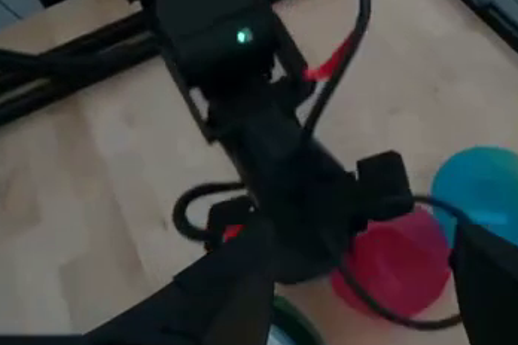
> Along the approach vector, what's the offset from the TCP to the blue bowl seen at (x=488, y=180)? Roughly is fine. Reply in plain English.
The approach-axis offset between the TCP and the blue bowl is 369 mm.
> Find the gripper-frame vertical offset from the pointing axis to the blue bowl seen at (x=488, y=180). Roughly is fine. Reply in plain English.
For the arm to point straight at the blue bowl seen at (x=488, y=180), its up/down shift in the end effector's frame is 141 mm down.
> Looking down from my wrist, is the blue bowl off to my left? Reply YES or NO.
NO.
